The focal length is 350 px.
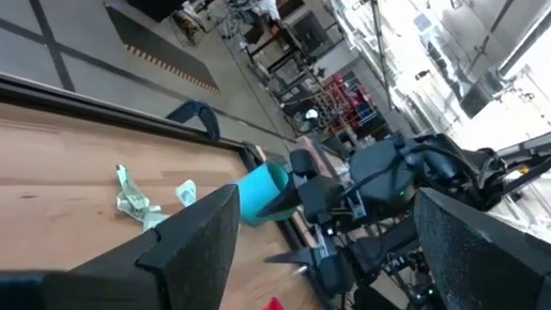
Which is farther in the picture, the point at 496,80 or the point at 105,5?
the point at 496,80

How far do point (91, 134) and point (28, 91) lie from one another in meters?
0.08

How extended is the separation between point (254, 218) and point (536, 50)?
10.872ft

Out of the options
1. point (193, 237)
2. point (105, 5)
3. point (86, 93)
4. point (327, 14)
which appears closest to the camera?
point (193, 237)

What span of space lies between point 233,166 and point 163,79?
2252 millimetres

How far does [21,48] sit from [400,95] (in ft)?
12.54

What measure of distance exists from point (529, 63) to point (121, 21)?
11.596ft

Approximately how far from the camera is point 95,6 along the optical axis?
255.9 cm

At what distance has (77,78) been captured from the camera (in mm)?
1901

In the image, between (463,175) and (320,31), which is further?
(320,31)

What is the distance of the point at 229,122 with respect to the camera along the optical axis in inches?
130.38

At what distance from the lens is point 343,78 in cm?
441.1

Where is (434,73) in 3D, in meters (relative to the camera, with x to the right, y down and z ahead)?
(1.999, -1.025, 4.162)

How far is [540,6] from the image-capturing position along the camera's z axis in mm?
2593

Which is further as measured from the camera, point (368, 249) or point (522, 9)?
point (522, 9)

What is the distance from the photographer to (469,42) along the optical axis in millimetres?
3780

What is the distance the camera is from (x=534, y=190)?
3.78 metres

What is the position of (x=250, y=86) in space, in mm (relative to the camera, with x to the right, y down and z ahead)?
(-311, -904, 4545)

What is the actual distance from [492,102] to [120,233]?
13.692 ft

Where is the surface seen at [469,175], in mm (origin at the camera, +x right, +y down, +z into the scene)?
(229, 25, 393)

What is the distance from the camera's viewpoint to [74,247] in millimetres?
336

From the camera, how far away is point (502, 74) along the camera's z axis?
10.777 feet

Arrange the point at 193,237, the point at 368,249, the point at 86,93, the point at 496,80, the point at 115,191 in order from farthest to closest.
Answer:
the point at 496,80 → the point at 86,93 → the point at 368,249 → the point at 115,191 → the point at 193,237
